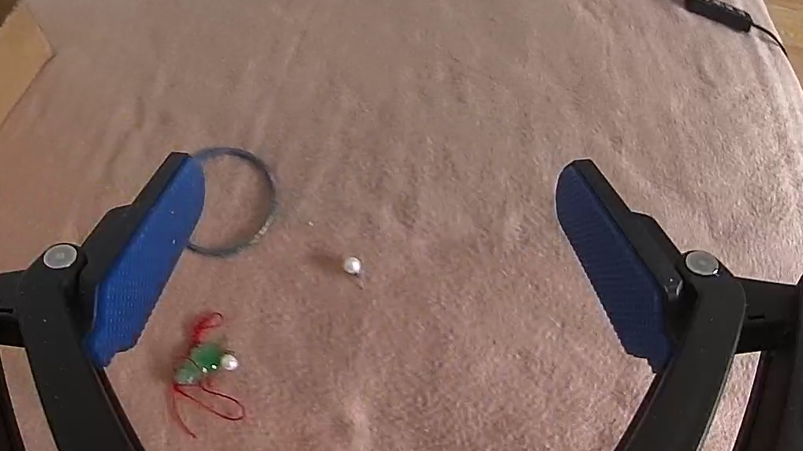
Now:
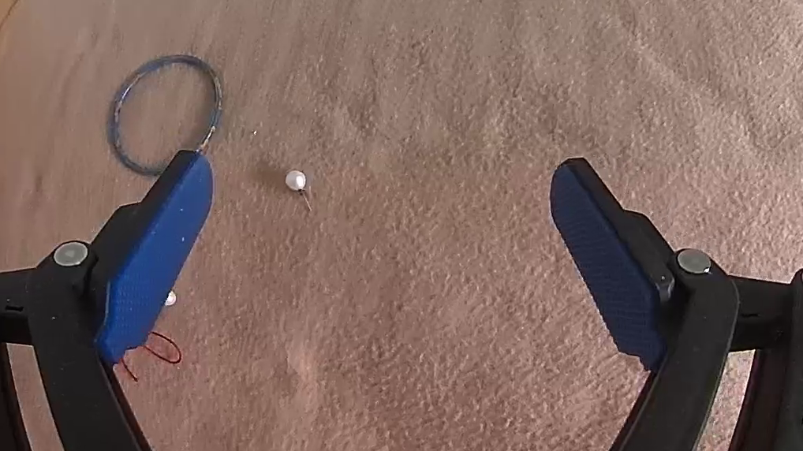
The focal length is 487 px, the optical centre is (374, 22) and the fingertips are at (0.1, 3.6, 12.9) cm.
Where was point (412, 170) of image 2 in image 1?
[447, 258]
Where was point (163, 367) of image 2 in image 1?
[223, 424]
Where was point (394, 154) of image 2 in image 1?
[432, 244]
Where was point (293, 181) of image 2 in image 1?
[349, 266]
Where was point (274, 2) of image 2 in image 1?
[321, 108]
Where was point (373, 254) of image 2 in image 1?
[418, 324]
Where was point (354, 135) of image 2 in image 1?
[398, 228]
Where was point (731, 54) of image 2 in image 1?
[695, 166]
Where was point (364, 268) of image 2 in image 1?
[410, 335]
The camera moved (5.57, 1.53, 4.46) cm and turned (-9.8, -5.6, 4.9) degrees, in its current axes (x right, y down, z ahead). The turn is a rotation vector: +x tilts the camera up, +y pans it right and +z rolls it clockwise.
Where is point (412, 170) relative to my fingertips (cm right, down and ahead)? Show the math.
Match in image 1: (447, 258)
Lens distortion: too large to triangulate
Estimated depth ≈ 20.6 cm
Right of the camera ≈ 1.6 cm
Down from the camera ≈ 6.5 cm
From the fingertips = (right, down, depth) - fingertips = (1.6, 6.5, 20.6) - (0.1, 3.6, 12.9) = (1.5, 2.9, 7.7) cm
Between the fingers? no
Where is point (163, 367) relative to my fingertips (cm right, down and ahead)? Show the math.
Match in image 1: (223, 424)
Lens distortion: too large to triangulate
Estimated depth ≈ 16.5 cm
Right of the camera ≈ -9.6 cm
Down from the camera ≈ 15.8 cm
From the fingertips = (right, down, depth) - fingertips = (-9.6, 15.8, 16.5) - (0.1, 3.6, 12.9) = (-9.7, 12.2, 3.6) cm
Between the fingers? no
